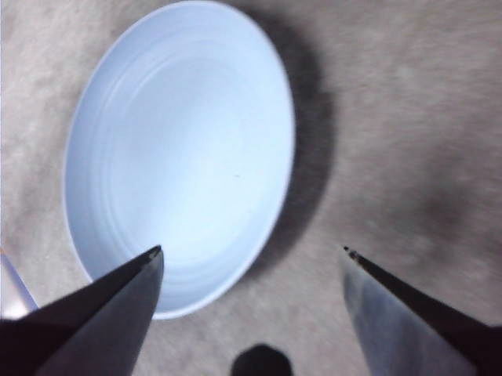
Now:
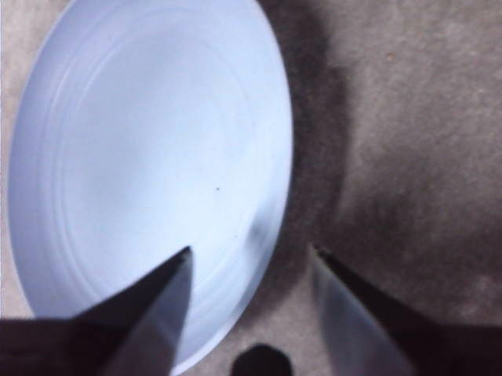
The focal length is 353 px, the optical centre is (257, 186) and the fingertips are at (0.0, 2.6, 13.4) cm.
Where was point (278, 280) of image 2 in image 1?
[279, 243]
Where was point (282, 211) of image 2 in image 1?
[284, 192]
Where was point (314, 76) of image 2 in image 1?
[310, 97]
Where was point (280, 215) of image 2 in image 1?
[282, 195]
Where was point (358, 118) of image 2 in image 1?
[340, 128]
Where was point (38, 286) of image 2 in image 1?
[87, 249]
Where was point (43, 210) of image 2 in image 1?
[92, 189]
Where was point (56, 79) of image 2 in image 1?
[110, 87]
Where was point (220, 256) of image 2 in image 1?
[235, 226]
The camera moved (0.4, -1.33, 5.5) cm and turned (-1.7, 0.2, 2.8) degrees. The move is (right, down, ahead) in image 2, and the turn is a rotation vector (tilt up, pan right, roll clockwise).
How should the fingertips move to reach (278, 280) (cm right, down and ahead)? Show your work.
Match in image 1: (279, 243)
Lens distortion: small
With the camera's turn undone = (279, 243) rotated by (1.7, -0.2, -2.8) degrees = (280, 231)
Parallax in y = 231 - 280 = -49 px
Pixels from centre = 231 - 186 = 45 px
Depth = (focal length * move down - pixels from centre * move ahead) / parallax = (353 * (-1.33) - 45 * 5.5) / (-49) = (-469.49 - 247.5) / (-49) = -716.99 / (-49) = 14.6 cm
Right of the camera = (x - centre x) * depth / focal length = (278 - 257) * 14.6 / 353 = 0.9 cm
Down from the camera = (y - centre y) * depth / focal length = (280 - 186) * 14.6 / 353 = 3.9 cm
Offset = (right, down, depth) - fingertips = (0.9, 3.9, 14.6) - (0.0, 2.6, 13.4) = (0.9, 1.3, 1.2) cm
Would the fingertips close on that exact spot? maybe
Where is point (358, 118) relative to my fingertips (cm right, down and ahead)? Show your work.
Match in image 1: (340, 128)
Lens distortion: small
With the camera's turn undone = (340, 128) rotated by (1.7, -0.2, -2.8) degrees = (336, 113)
Parallax in x = 336 - 358 = -22 px
Pixels from centre = 336 - 257 = 79 px
Depth = (focal length * move right - pixels from centre * move ahead) / parallax = (353 * 0.4 - 79 * 5.5) / (-22) = (141.2 - 434.5) / (-22) = -293.3 / (-22) = 13.3 cm
Right of the camera = (x - centre x) * depth / focal length = (358 - 257) * 13.3 / 353 = 3.8 cm
Down from the camera = (y - centre y) * depth / focal length = (118 - 186) * 13.3 / 353 = -2.6 cm
Offset = (right, down, depth) - fingertips = (3.8, -2.6, 13.3) - (0.0, 2.6, 13.4) = (3.8, -5.2, -0.1) cm
Would the fingertips close on that exact spot? no
